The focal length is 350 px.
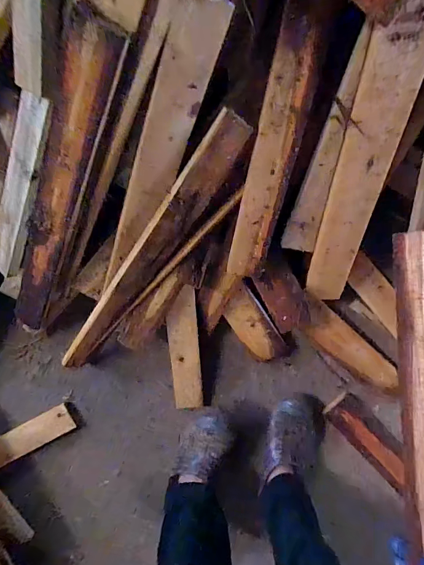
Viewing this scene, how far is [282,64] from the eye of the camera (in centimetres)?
35.4

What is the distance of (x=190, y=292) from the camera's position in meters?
0.541

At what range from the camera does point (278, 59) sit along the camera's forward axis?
352 mm

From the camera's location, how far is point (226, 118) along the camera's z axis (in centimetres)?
38.0

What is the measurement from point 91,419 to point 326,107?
2.107ft

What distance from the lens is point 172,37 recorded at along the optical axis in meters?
0.301

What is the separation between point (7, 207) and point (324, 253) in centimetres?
45.0

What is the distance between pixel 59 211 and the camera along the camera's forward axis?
416 mm

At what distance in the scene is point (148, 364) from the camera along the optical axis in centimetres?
61.2

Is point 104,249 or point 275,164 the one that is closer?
point 275,164

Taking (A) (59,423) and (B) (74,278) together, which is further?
(A) (59,423)

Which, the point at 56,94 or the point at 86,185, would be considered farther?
the point at 86,185

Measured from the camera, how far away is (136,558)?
0.741 meters

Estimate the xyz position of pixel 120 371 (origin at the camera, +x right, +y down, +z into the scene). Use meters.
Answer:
(-0.165, 0.160, 0.624)

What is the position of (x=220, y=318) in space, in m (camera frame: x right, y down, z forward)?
(0.014, 0.061, 0.584)

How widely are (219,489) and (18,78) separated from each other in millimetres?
620

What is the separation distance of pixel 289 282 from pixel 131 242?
250 mm

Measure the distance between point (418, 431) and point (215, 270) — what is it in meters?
0.328

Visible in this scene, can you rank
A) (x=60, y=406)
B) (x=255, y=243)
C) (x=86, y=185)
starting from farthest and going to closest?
(x=60, y=406)
(x=255, y=243)
(x=86, y=185)

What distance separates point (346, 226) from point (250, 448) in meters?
0.402

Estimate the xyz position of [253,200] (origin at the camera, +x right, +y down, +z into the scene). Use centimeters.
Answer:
(5.2, -10.4, 43.8)

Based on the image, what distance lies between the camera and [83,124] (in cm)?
33.9

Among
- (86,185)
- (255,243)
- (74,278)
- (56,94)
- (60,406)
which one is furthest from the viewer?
(60,406)
